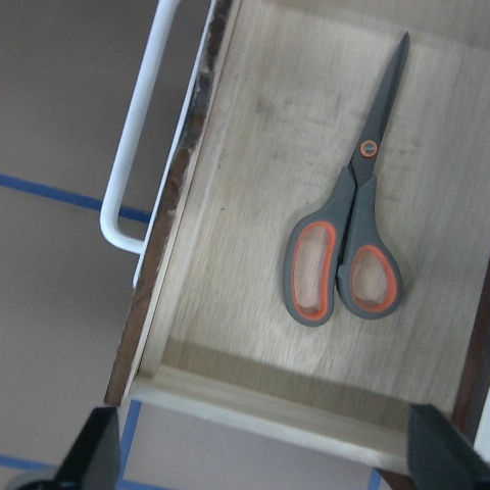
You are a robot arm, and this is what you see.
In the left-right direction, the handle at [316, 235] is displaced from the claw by 4.8 centimeters right.
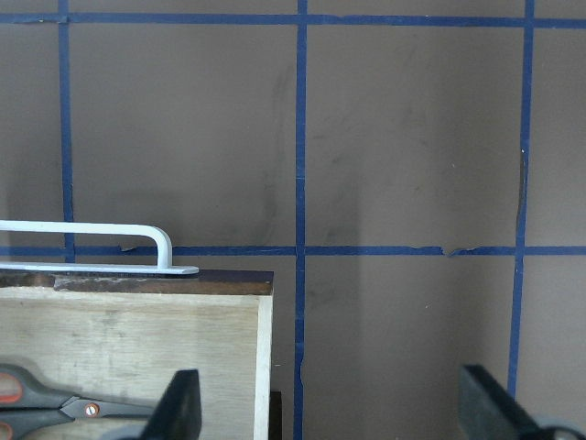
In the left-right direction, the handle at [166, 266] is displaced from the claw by 10.5 centimeters left.
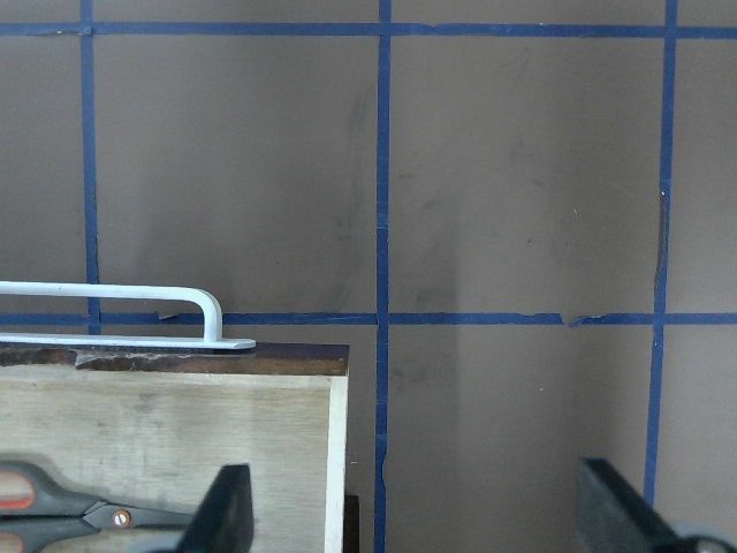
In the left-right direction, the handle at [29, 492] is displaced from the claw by 22.8 centimeters left.
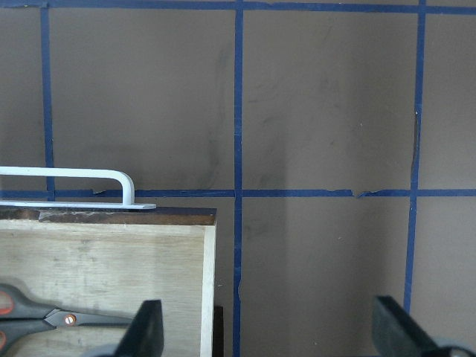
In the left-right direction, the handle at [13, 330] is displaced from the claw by 23.0 centimeters left.
